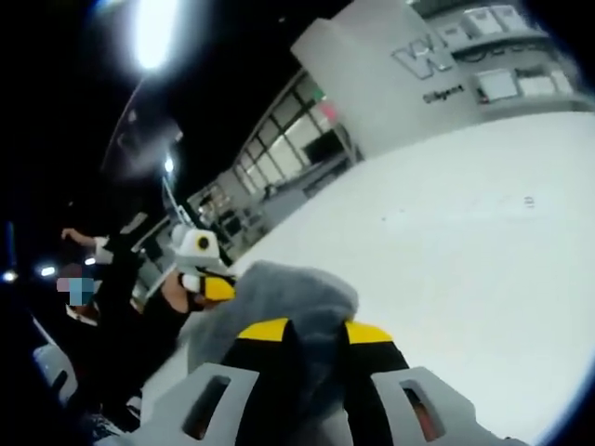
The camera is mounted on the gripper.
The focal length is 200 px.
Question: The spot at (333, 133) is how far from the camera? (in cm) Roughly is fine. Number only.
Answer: 311

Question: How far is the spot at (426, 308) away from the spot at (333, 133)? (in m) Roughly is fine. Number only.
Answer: 3.49

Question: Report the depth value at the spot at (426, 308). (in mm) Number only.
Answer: 133

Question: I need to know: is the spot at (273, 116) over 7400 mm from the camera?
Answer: No.

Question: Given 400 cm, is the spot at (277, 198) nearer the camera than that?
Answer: Yes.

